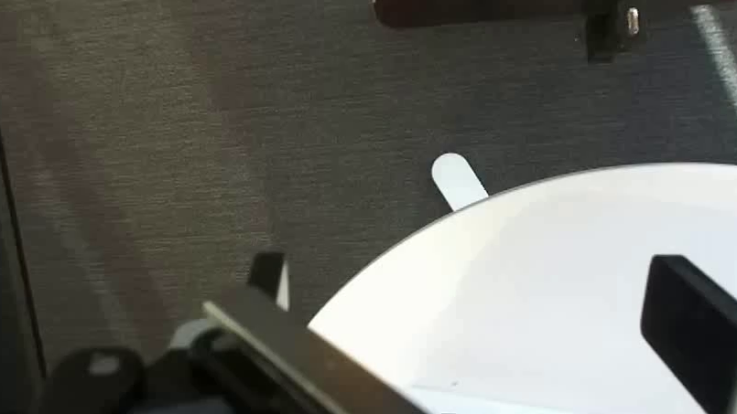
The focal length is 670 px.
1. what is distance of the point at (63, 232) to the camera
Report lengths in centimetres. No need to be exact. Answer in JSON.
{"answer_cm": 171}
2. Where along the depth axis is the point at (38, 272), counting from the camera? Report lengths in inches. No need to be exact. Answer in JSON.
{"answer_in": 68}
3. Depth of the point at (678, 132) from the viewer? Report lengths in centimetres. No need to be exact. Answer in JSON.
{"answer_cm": 139}
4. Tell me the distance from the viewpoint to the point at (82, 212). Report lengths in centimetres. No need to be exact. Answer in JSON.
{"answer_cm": 168}
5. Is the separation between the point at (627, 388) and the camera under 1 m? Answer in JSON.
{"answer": true}
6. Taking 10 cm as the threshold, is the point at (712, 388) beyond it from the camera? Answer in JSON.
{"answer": true}
